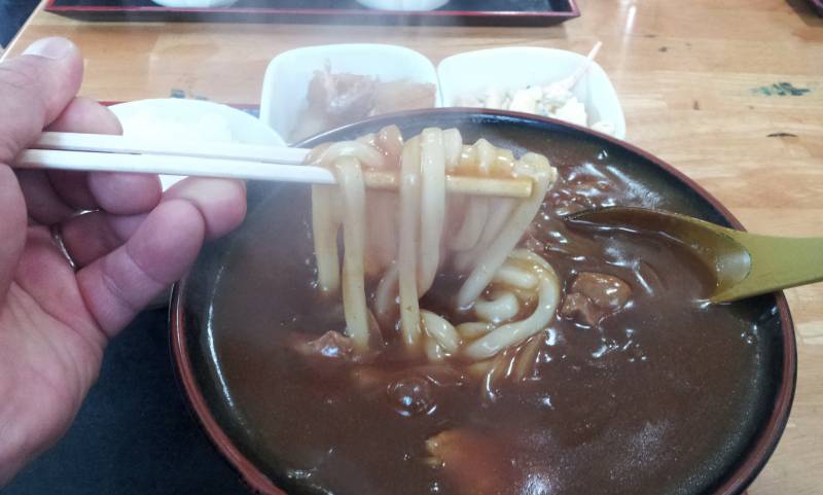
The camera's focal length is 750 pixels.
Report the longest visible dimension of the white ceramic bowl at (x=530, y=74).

9.2 centimetres

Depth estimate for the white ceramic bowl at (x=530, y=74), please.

39.7 centimetres

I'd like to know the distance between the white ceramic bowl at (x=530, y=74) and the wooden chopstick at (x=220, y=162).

22.5 centimetres

